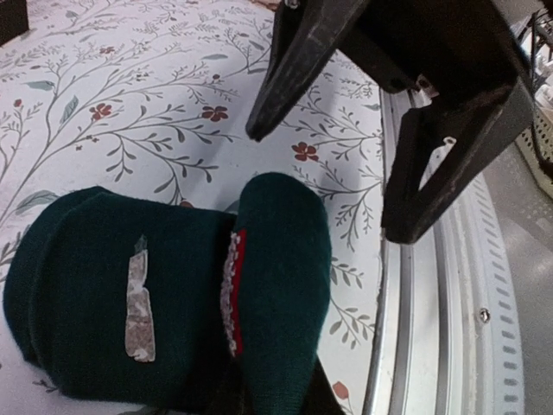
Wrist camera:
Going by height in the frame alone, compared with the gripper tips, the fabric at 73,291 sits higher.
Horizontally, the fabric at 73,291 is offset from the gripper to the left.
